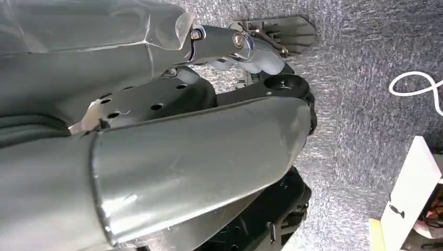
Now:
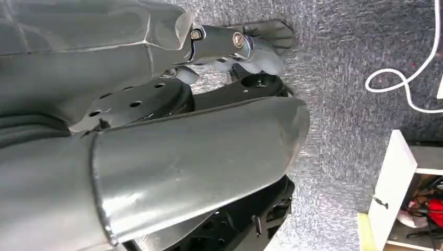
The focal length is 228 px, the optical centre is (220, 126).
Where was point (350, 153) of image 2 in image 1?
[367, 158]
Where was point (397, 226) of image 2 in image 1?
[411, 236]
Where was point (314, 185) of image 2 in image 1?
[326, 187]
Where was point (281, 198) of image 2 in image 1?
[297, 205]
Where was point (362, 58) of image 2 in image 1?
[388, 59]
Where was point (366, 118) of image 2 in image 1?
[387, 123]
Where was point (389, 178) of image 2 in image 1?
[408, 186]
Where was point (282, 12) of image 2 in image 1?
[305, 8]
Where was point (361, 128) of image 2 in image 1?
[380, 133]
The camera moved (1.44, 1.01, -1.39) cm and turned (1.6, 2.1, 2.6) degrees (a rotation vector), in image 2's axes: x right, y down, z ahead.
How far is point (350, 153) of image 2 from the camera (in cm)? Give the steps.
In image 1: (367, 158)
Lens distortion: small
With the camera's turn undone = (367, 158) rotated by (-1.6, -2.1, -2.6) degrees = (357, 157)
Disparity in x = 357 - 350 = 7 px, too small to triangulate
Depth by eye: about 72.6 cm
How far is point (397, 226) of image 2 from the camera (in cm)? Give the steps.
In image 1: (411, 236)
Lens distortion: small
With the camera's turn undone = (411, 236) rotated by (-1.6, -2.1, -2.6) degrees = (404, 232)
Disparity in x = 404 - 397 = 7 px, too small to triangulate
Depth by eye: about 72.6 cm
